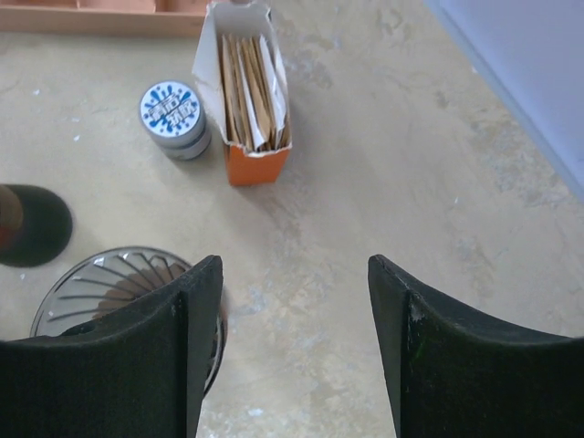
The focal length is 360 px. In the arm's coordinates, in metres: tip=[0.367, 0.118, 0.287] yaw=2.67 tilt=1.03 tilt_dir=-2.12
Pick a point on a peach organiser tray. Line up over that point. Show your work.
Peach organiser tray: at (98, 17)
Spot straight below the gripper: (268, 267)
Offset right in the picture ~ -0.195 m
Offset up in the picture ~ 0.278 m
Picture right, in the arm's axes = (cos(yaw), sin(yaw)) = (cos(2.67), sin(2.67)) = (-0.891, 0.454)
Picture up, in the arm's axes = (-sin(yaw), cos(yaw)) = (-0.454, -0.891)
Move = offset right * picture right + offset up * picture up = -0.195 * (-0.891, 0.454) + 0.278 * (-0.454, -0.891) = (0.048, -0.336) m
New position = tip + move = (0.367, 0.118) + (0.048, -0.336) = (0.415, -0.218) m
Distance to move = sqrt(0.048**2 + (-0.336)**2) = 0.339 m
Lined up before the move (within 0.02 m)? 0.339 >= 0.02, so no
